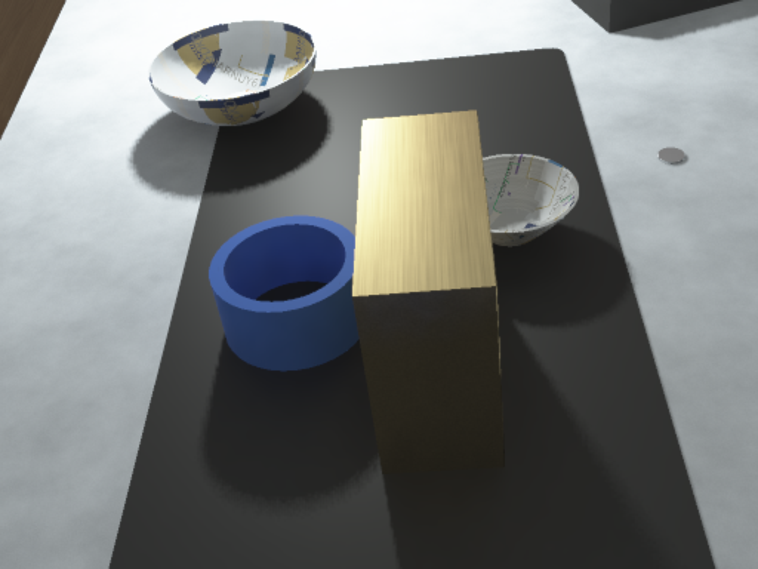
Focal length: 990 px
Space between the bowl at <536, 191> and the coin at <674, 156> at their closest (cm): 10 centimeters
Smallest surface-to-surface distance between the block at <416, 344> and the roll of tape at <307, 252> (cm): 1 centimeter
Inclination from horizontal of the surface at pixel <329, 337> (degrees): 90°
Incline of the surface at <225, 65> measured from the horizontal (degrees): 39°
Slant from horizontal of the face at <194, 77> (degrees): 41°
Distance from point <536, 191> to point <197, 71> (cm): 35 centimeters
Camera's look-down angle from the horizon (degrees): 40°
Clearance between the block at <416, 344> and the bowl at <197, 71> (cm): 21 centimeters
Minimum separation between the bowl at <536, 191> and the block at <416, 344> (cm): 1 centimeter
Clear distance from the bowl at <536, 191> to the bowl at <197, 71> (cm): 18 centimeters
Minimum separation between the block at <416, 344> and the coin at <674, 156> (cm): 18 centimeters
